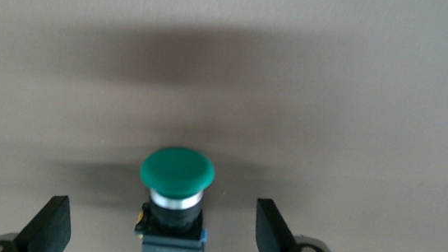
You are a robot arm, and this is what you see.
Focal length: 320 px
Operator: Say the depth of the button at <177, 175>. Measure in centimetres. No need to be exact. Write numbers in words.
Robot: Sixteen centimetres
